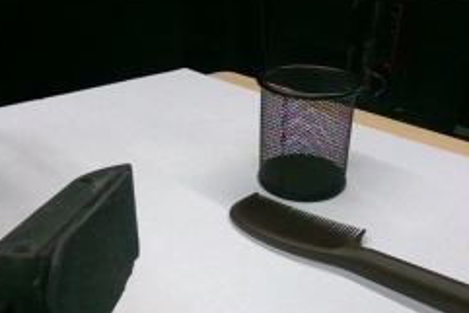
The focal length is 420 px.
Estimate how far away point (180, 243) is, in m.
0.308
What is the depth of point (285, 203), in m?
0.362
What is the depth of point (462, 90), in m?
1.602
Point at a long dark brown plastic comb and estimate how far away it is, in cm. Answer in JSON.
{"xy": [287, 228], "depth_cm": 31.7}
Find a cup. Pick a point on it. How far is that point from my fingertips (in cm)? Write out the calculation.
Where the fingertips would meet: at (306, 183), depth ≈ 11.2 cm
Cup: at (298, 139), depth ≈ 34.0 cm
Ahead = object depth - fingertip depth = 34.0 - 11.2 = 22.8 cm
Right of the fingertips ≈ 1.2 cm
Down from the fingertips ≈ -2.2 cm
Straight-line distance = √(ahead² + right² + down²) = √(22.8² + 1.2² + (-2.2)²) = 22.9 cm
